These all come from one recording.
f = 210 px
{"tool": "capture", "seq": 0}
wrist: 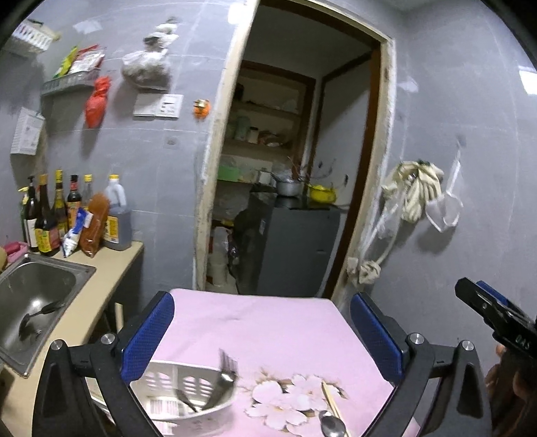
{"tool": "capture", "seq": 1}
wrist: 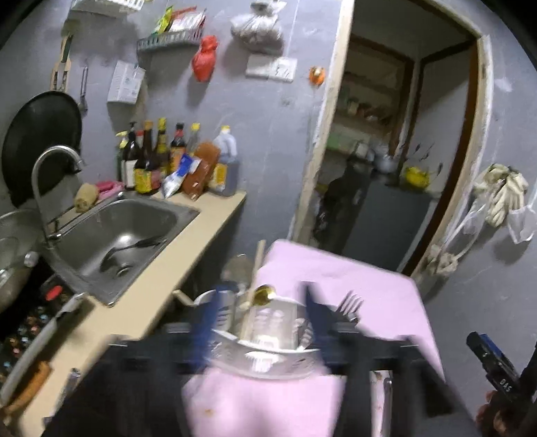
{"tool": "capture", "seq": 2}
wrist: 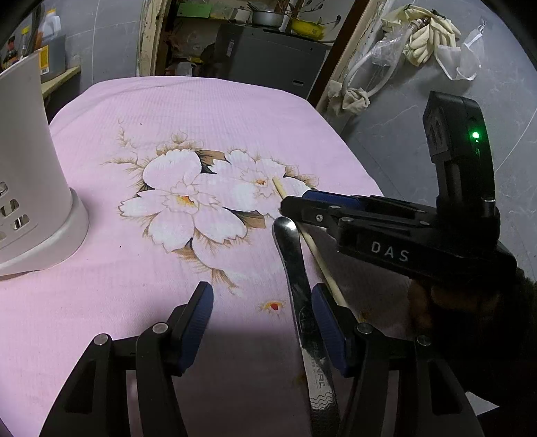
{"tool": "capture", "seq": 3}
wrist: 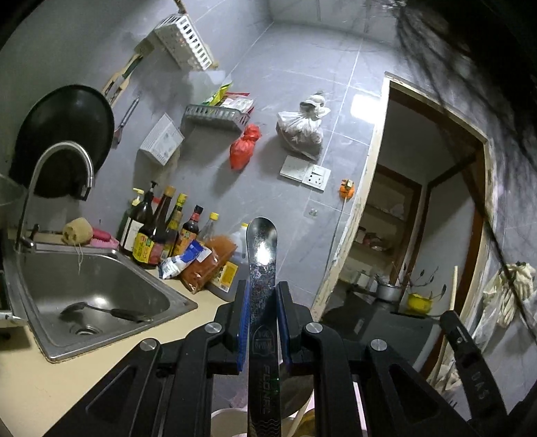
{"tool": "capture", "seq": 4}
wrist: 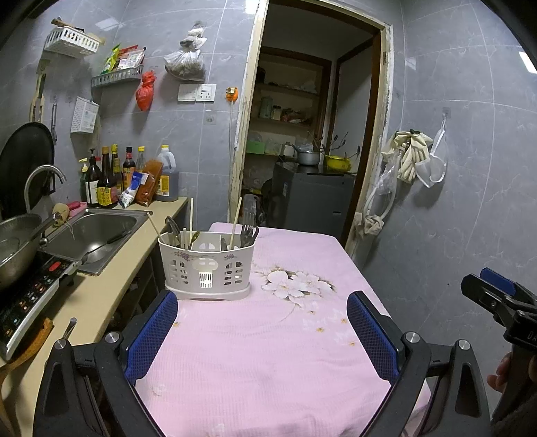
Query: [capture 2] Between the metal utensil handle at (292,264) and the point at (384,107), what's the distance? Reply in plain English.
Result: roughly 819 mm
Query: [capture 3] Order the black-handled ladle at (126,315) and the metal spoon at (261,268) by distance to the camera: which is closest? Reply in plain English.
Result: It's the metal spoon.
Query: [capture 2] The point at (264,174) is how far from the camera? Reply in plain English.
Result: Its depth is about 205 mm.
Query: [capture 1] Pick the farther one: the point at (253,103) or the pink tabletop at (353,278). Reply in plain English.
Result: The more distant is the point at (253,103).
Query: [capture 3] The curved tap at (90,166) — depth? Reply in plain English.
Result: That's 294 mm.
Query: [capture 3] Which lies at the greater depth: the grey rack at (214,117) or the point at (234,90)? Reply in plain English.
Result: The point at (234,90) is further.
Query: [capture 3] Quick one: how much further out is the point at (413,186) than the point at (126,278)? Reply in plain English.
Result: By about 1332 mm.
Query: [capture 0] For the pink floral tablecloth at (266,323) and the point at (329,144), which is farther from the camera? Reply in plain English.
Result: It would be the point at (329,144).
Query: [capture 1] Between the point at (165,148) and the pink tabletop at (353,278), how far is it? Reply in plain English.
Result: Roughly 779 mm.
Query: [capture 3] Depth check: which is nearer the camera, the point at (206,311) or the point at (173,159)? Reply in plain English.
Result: Closer: the point at (206,311)
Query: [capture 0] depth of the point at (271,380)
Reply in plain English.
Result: It's 298 mm away.
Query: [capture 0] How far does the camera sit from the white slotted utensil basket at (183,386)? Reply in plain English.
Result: Maybe 198 mm.
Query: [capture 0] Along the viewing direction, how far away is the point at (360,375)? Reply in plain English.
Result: That's 327 mm.
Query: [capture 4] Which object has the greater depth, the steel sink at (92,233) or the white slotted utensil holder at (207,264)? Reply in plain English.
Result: The steel sink, it's more distant.
